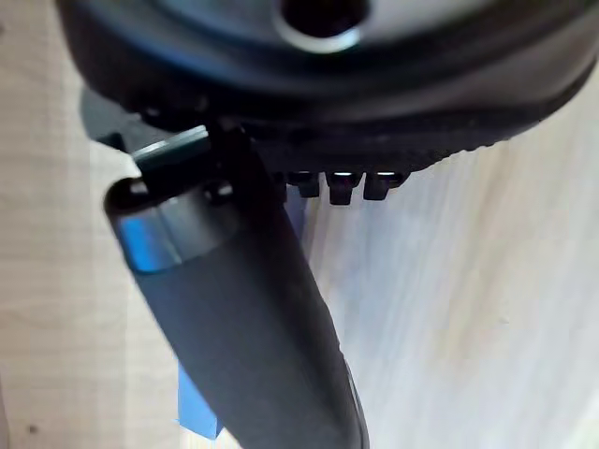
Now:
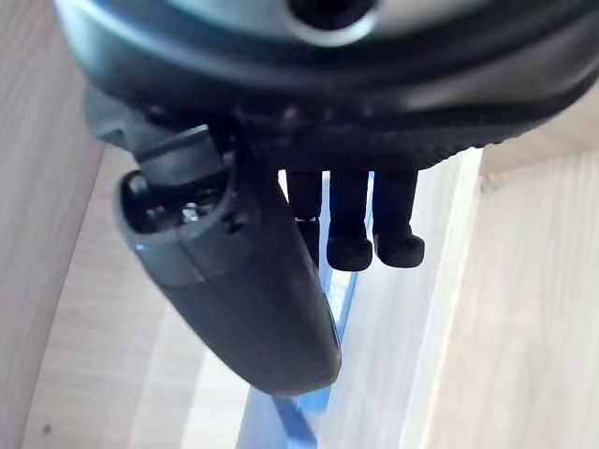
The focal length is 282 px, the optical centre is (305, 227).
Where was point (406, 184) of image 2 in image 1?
moved
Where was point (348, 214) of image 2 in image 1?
moved
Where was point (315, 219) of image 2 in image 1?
moved
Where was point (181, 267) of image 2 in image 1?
on the gripper
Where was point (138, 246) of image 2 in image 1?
moved
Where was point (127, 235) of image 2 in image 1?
moved
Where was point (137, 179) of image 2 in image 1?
on the gripper
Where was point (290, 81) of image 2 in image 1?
on the gripper
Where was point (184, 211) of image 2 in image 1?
moved
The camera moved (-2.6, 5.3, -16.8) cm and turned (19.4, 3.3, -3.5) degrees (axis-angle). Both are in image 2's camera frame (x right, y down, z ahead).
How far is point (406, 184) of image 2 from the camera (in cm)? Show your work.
Match in image 1: it moved, so can't triangulate
Depth by eye ~ 13.3 cm
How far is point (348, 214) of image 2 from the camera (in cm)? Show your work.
Match in image 1: it moved, so can't triangulate
Depth by eye ~ 13.4 cm
